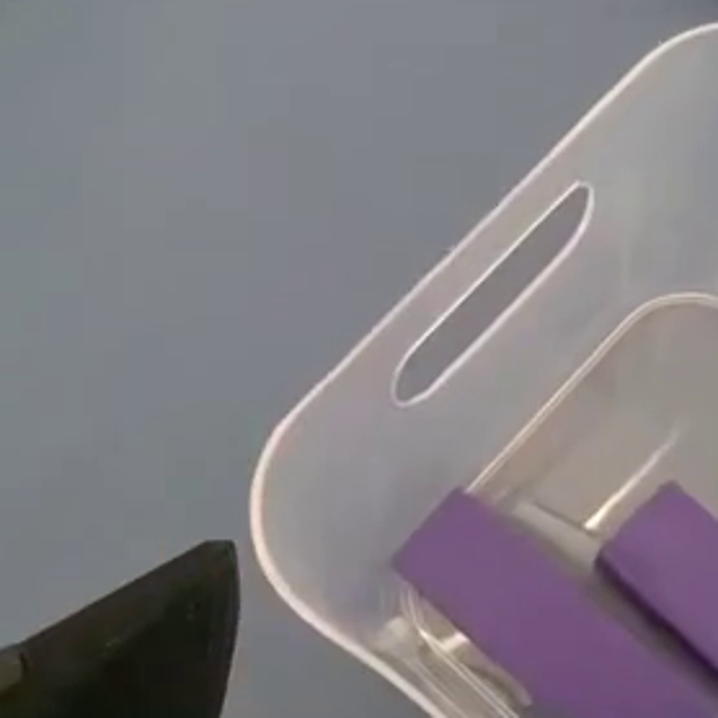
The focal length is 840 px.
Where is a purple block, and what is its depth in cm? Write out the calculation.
Pixel: (634, 701)
Opposite edges: (523, 683), (592, 603)
Span in the image = √((592 − 523)² + (683 − 603)²) = 106 px
True span ≈ 2.3 cm
Depth = focal length × true span / span in the image = 840 × 2.3 / 106 = 18.2 cm
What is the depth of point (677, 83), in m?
0.161
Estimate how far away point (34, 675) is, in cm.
6.9
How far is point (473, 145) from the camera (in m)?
0.253
